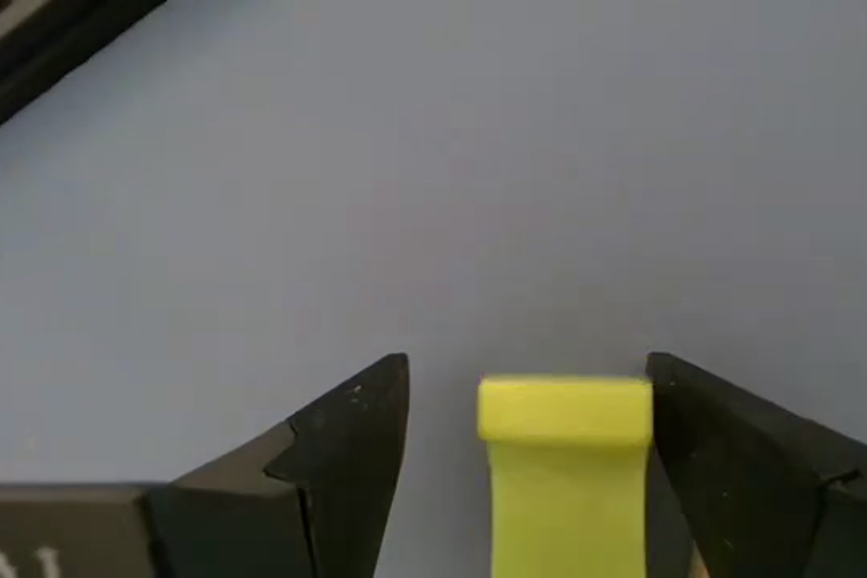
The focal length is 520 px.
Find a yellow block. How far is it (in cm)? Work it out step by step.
Position in the image: (564, 468)
Endpoints: (490, 476), (646, 476)
Apparent size = 646 - 490 = 156 px
Physical size ≈ 2.9 cm
Distance = focal length × physical size / apparent size = 520 × 2.9 / 156 = 9.7 cm
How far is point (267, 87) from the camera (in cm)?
14.2
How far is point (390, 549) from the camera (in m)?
0.118
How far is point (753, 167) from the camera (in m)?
0.116
